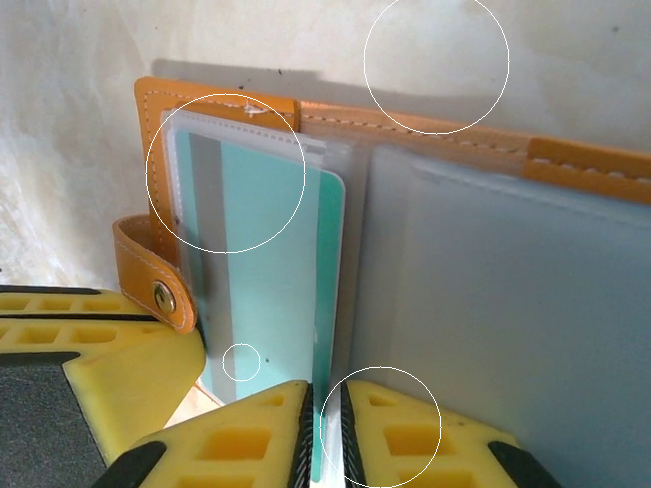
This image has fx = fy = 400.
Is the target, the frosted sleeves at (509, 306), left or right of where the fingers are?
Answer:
right
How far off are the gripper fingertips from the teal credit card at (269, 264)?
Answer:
1.4 inches
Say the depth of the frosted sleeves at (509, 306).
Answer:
2.5 inches
